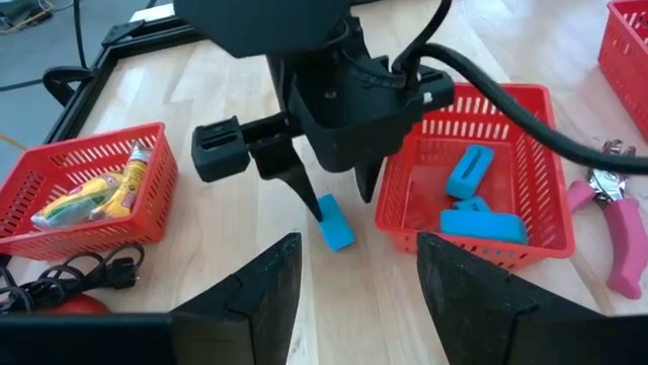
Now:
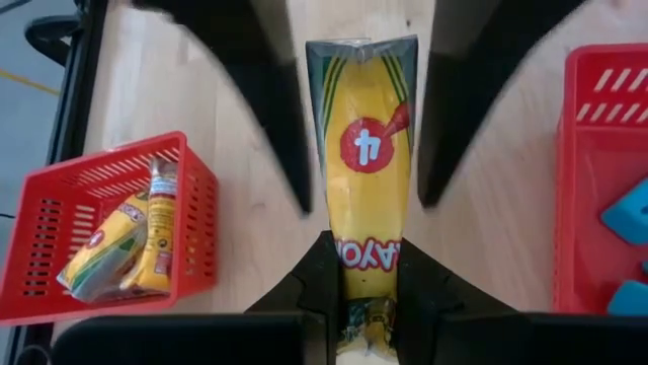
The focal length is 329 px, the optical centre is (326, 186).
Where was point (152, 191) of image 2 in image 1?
[131, 158]
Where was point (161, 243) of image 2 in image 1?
[130, 188]
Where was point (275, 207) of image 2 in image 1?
[220, 187]
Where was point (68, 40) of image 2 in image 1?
[76, 84]
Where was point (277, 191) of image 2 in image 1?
[223, 178]
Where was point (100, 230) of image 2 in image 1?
[79, 187]
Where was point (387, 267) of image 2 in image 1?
moved
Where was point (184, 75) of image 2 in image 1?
[166, 111]
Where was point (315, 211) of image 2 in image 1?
[248, 189]
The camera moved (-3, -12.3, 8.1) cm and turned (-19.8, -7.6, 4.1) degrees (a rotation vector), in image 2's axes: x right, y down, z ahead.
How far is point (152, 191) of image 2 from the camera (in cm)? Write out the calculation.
Match in image 1: (131, 158)
Lens distortion: small
Without the rotation = (131, 158) rotated by (19.8, 7.6, -4.1) degrees = (167, 55)
Parallax in y = 55 − 191 = -136 px
Pixels from centre = 55 − 186 = -131 px
Depth = (focal length × move down − pixels from centre × move ahead) ÷ parallax = (329 × (-12.3) − (-131) × 8.1) ÷ (-136) = (-4046.7 − (-1061.1)) ÷ (-136) = -2985.6 ÷ (-136) = 22.0 cm
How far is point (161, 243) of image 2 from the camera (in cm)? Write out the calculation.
Match in image 1: (130, 188)
Lens distortion: small
Without the rotation = (130, 188) rotated by (19.8, 7.6, -4.1) degrees = (174, 86)
Parallax in y = 86 − 243 = -157 px
Pixels from centre = 86 − 186 = -100 px
Depth = (focal length × move down − pixels from centre × move ahead) ÷ parallax = (329 × (-12.3) − (-100) × 8.1) ÷ (-157) = (-4046.7 − (-810)) ÷ (-157) = -3236.7 ÷ (-157) = 20.6 cm
